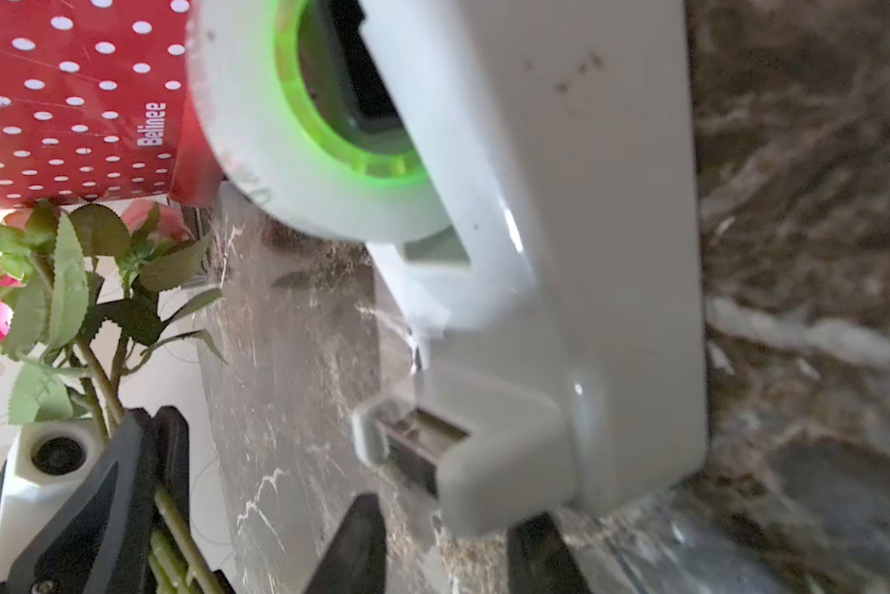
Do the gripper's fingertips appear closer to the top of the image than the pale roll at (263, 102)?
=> no
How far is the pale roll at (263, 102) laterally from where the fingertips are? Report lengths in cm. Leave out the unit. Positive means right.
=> -2.6
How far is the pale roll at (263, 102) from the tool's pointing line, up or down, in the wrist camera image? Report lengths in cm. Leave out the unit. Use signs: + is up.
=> 7.0
